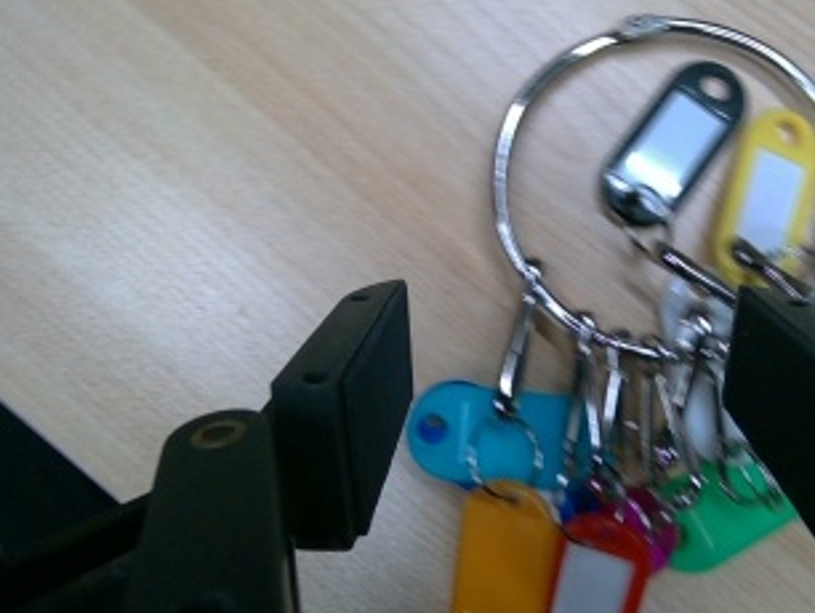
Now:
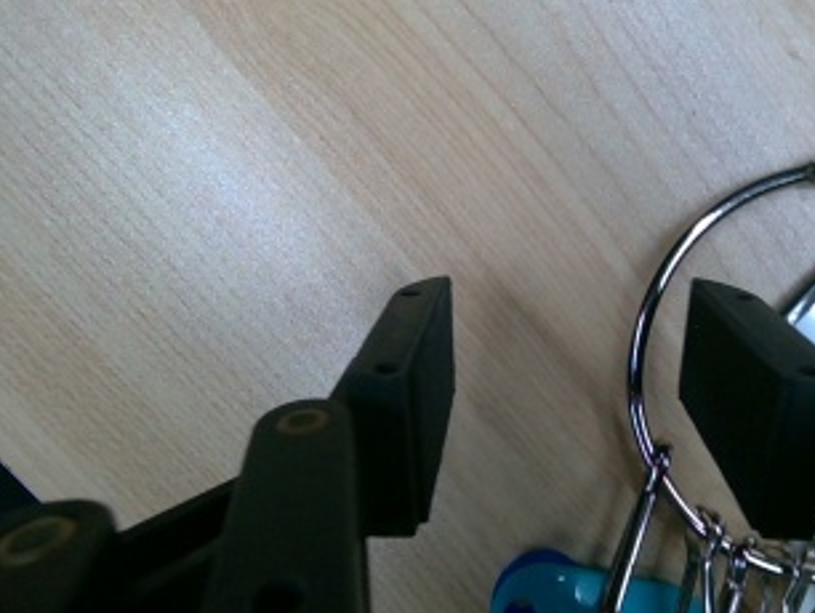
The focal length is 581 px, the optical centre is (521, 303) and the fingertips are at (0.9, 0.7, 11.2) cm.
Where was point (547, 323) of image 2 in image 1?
[428, 187]
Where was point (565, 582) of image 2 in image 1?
[471, 400]
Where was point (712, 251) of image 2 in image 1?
[555, 114]
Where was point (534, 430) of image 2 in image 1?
[429, 277]
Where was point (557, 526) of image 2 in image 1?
[462, 359]
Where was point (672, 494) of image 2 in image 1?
[549, 302]
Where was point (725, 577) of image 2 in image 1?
[602, 365]
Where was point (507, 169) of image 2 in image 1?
[378, 71]
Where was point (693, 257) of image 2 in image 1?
[539, 119]
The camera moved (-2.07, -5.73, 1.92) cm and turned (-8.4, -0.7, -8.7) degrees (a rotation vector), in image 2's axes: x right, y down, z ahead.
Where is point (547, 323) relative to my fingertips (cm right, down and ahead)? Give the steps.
In image 1: (428, 187)
Lens distortion: small
With the camera's turn undone = (428, 187) rotated by (8.4, 0.7, 8.7) degrees = (457, 83)
Shift in y = 83 - 323 = -240 px
Pixels from centre = 83 - 303 = -220 px
Depth = (focal length * move down - pixels from centre * move ahead) / shift = (581 * (-5.73) - (-220) * 1.92) / (-240) = (-3329.13 - (-422.4)) / (-240) = -2906.73 / (-240) = 12.1 cm
Right of the camera = (x - centre x) * depth / focal length = (547 - 521) * 12.1 / 581 = 0.5 cm
Down from the camera = (y - centre y) * depth / focal length = (323 - 303) * 12.1 / 581 = 0.4 cm
From the fingertips = (right, down, depth) - fingertips = (0.5, 0.4, 12.1) - (0.9, 0.7, 11.2) = (-0.4, -0.3, 0.9) cm
Between the fingers? maybe
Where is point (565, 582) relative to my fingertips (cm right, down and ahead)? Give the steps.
In image 1: (471, 400)
Lens distortion: small
With the camera's turn undone = (471, 400) rotated by (8.4, 0.7, 8.7) degrees = (471, 306)
Shift in y = 306 - 582 = -276 px
Pixels from centre = 306 - 303 = 3 px
Depth = (focal length * move down - pixels from centre * move ahead) / shift = (581 * (-5.73) - 3 * 1.92) / (-276) = (-3329.13 - 5.76) / (-276) = -3334.89 / (-276) = 12.1 cm
Right of the camera = (x - centre x) * depth / focal length = (565 - 521) * 12.1 / 581 = 0.9 cm
Down from the camera = (y - centre y) * depth / focal length = (582 - 303) * 12.1 / 581 = 5.8 cm
From the fingertips = (right, down, depth) - fingertips = (0.9, 5.8, 12.1) - (0.9, 0.7, 11.2) = (0.0, 5.1, 0.9) cm
Between the fingers? no
